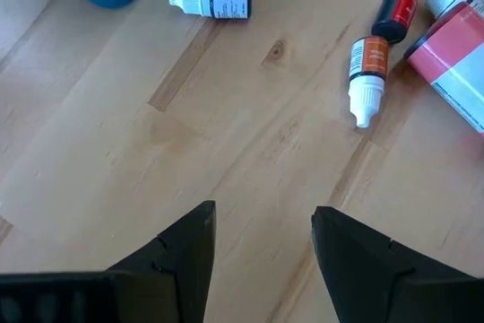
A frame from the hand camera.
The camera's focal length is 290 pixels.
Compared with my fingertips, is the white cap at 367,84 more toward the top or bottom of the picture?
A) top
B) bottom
A) top

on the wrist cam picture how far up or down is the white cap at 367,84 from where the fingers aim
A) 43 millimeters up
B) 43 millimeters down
A) 43 millimeters up

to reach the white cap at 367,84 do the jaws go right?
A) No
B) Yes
B) Yes

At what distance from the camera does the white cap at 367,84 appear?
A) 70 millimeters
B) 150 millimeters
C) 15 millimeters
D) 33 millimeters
B) 150 millimeters

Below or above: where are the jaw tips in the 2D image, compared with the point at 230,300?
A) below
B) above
B) above

